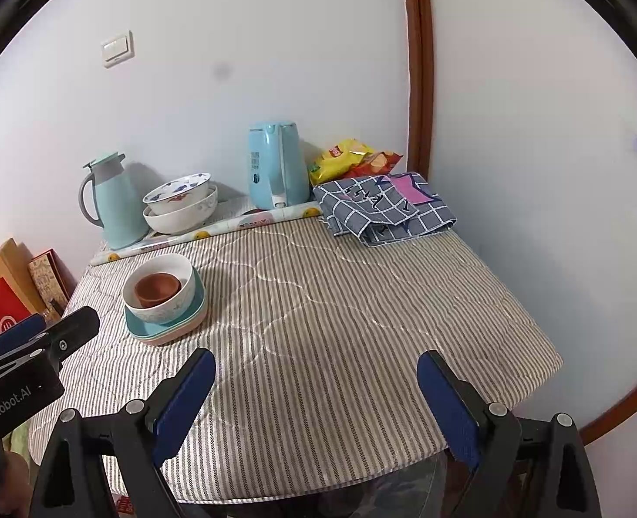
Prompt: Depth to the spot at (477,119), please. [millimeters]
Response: 494mm.

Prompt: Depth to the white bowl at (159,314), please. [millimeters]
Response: 312mm.

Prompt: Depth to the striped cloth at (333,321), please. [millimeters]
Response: 367mm.

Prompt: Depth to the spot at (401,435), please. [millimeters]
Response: 235mm.

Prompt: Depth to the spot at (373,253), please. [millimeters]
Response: 483mm.

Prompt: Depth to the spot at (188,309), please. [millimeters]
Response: 351mm.

